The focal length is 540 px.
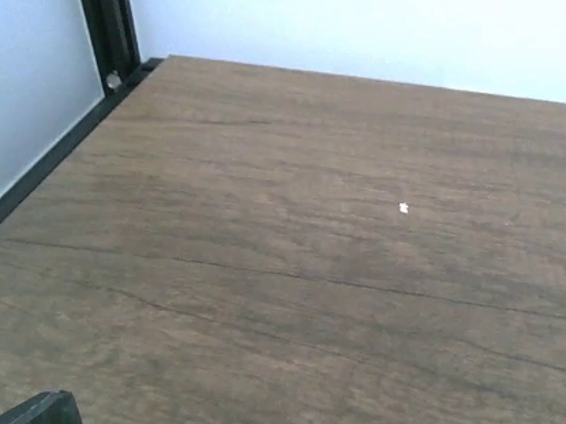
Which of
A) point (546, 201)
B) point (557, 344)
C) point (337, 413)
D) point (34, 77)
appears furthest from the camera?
point (34, 77)

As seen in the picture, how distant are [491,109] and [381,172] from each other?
129mm

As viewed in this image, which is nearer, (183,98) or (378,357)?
(378,357)

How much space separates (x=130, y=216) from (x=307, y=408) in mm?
154

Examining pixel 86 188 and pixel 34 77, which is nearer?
pixel 86 188

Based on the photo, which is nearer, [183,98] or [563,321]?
[563,321]

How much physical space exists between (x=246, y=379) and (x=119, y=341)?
60mm

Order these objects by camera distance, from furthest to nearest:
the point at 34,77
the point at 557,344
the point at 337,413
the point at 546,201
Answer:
the point at 34,77 > the point at 546,201 > the point at 557,344 > the point at 337,413

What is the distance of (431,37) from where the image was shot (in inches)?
17.09

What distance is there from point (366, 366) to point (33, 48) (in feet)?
1.097

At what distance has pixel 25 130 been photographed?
0.406 meters

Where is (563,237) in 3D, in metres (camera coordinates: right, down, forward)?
(0.157, 0.014, 0.286)

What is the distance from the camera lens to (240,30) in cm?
47.2

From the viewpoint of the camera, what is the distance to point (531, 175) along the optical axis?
0.334 metres

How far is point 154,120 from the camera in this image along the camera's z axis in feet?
1.275

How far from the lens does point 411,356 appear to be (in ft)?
0.750

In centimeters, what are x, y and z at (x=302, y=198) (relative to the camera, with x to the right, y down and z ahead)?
(1.2, -0.8, 31.7)

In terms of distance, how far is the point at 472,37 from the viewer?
0.425 m

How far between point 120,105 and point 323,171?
169 millimetres

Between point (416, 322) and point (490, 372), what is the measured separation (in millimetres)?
39

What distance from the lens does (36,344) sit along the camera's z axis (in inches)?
9.41

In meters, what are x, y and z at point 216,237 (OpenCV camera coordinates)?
(-0.035, 0.014, 0.291)

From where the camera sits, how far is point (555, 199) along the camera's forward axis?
313 mm
